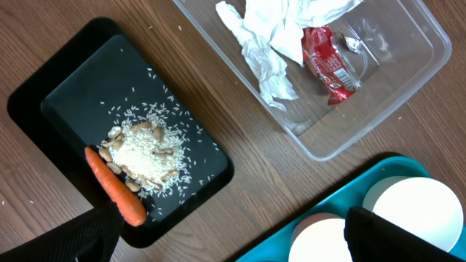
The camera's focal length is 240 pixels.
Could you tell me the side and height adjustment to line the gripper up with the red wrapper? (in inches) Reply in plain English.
The sideways and vertical offset from the gripper's axis to the red wrapper is 5 inches right and 1 inch up.

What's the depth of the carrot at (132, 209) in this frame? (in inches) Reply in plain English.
Seen from the camera, the carrot lies at a depth of 13 inches.

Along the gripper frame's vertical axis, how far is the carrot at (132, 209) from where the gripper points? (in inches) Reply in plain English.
For the arm to point straight at the carrot at (132, 209), its up/down shift in gripper coordinates is 7 inches down.

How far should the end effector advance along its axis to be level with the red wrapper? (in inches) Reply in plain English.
Measured along the approach axis, the fingertips are short of the red wrapper by 10 inches.

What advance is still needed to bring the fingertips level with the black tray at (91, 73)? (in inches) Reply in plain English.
The approach depth from the fingertips to the black tray is about 10 inches.

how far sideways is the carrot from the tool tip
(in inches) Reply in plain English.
Laterally, the carrot lies away from the gripper tips by 6 inches left.

